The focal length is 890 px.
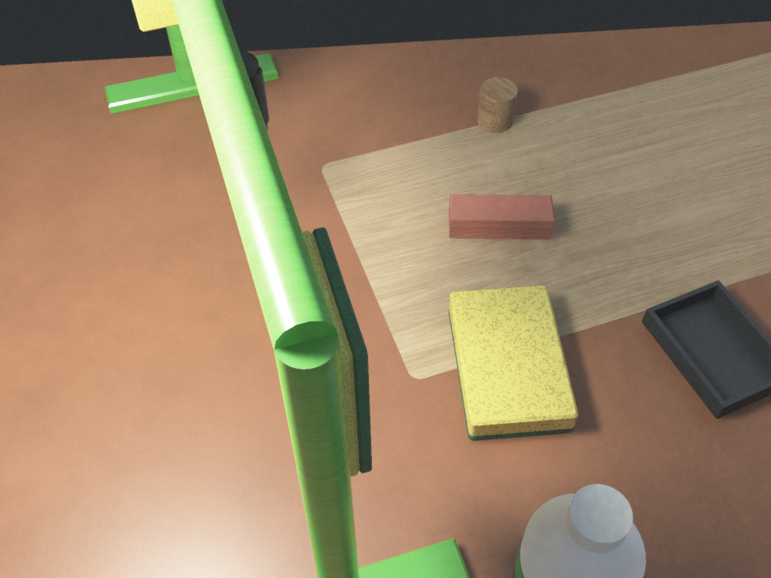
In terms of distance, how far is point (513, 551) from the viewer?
57.9 cm

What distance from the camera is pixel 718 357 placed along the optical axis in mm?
664

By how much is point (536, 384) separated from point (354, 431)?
0.257 metres

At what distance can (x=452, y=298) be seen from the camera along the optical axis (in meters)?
0.672

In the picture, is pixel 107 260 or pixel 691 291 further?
pixel 107 260

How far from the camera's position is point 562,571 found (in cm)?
44.6

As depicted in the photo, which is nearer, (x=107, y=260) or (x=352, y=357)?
(x=352, y=357)

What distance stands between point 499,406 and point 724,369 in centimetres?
17.8

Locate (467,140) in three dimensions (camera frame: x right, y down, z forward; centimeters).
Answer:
(7.5, -13.5, 81.0)

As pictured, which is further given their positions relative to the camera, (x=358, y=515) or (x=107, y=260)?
(x=107, y=260)

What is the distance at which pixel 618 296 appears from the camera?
703 mm

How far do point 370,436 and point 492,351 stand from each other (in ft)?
0.826

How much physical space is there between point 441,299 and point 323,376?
1.254ft

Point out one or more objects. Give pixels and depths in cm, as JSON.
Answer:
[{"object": "bottle", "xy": [582, 538], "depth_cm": 42.6}, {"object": "sponge", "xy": [510, 363], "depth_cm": 63.6}]

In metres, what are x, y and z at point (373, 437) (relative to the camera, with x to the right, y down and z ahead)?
(-0.009, 0.105, 0.630)

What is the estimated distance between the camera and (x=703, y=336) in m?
0.676

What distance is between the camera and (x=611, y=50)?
88.7cm

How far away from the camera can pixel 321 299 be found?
328 millimetres
